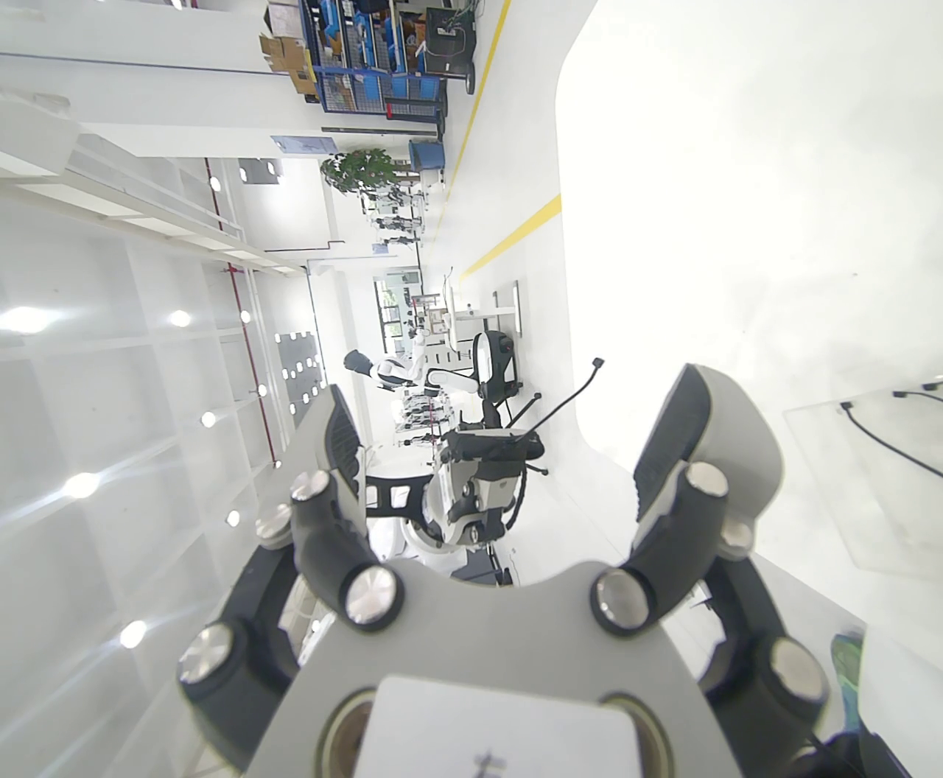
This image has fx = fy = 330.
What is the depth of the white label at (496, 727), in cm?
4.1
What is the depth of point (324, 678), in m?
0.048
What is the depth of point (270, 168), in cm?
585.3
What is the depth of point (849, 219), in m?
0.197
